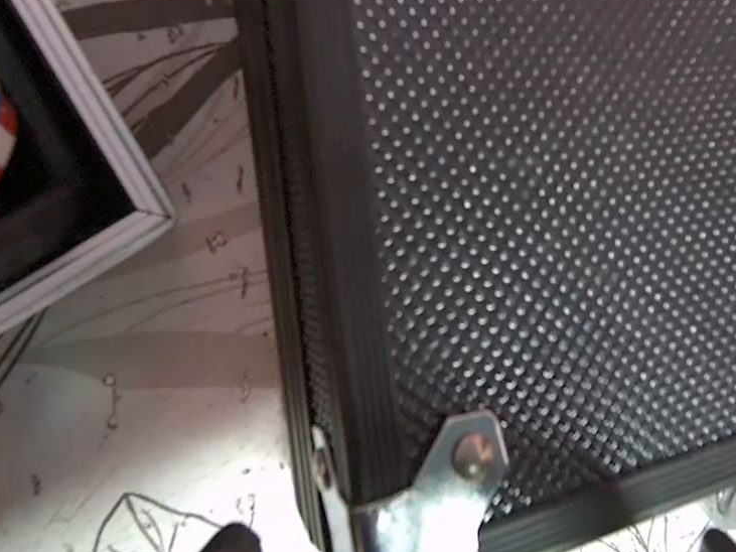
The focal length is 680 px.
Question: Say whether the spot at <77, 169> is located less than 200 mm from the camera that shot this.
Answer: Yep.

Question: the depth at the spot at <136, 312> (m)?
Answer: 0.143 m.

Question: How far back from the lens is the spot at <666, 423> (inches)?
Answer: 4.0 in.

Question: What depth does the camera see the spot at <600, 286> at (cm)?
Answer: 9.9 cm.

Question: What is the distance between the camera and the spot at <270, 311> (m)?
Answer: 0.148 m.

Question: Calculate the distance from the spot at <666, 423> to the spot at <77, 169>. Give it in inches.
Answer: 3.9 in.

